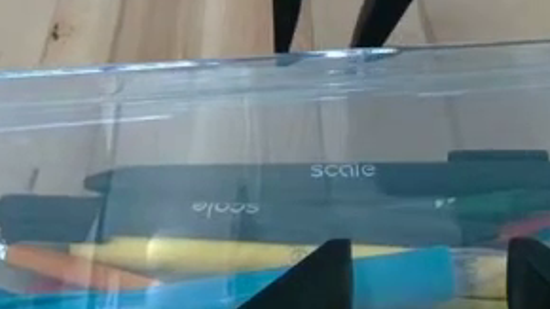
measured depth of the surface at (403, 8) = 18.7 centimeters
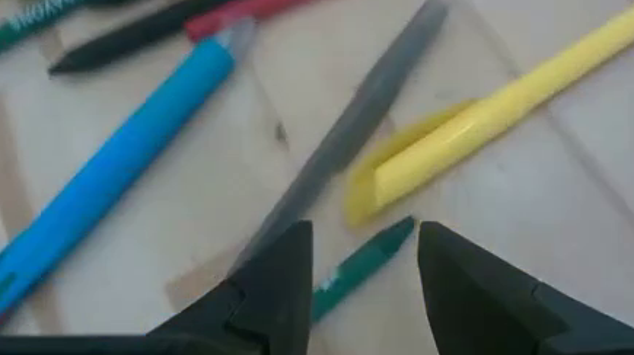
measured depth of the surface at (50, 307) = 15.6 centimeters
